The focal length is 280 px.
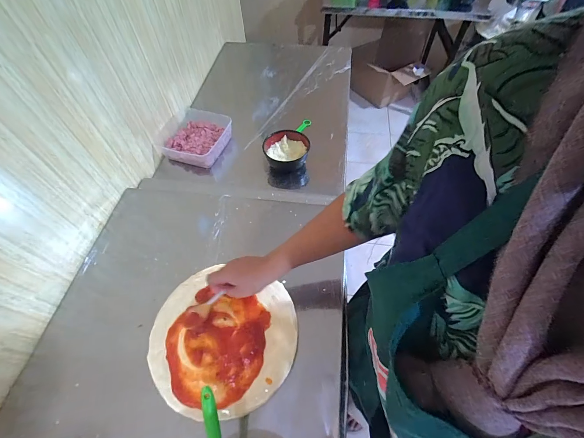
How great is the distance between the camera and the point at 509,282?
14.6cm

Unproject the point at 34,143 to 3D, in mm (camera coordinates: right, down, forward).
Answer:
(-477, -140, 523)

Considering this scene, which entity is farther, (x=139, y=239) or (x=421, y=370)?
(x=139, y=239)

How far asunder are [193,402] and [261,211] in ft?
1.38

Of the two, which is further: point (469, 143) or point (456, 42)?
point (456, 42)

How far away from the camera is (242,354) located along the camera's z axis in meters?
0.53

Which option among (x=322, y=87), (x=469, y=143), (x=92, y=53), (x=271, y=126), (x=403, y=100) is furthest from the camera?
(x=403, y=100)

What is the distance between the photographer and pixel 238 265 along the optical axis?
0.52m

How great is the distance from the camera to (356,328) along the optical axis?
1.721 ft

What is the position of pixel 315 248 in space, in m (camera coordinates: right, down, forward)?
(0.041, 0.052, 0.490)

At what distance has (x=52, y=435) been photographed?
567mm

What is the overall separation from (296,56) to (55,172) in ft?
3.42

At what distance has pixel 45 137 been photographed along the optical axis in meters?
0.54

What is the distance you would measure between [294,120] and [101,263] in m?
0.78

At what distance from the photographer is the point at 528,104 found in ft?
0.54

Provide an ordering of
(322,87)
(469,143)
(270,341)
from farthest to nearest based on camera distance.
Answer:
(322,87) > (270,341) > (469,143)

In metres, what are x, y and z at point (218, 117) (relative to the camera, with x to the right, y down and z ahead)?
(-0.250, -0.343, 0.954)

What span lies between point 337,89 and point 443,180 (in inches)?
41.89

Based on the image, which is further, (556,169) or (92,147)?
(92,147)

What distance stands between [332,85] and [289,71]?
20.4 cm

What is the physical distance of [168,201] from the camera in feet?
2.57

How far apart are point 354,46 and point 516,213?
7.865 ft

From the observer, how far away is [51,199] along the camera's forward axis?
567mm
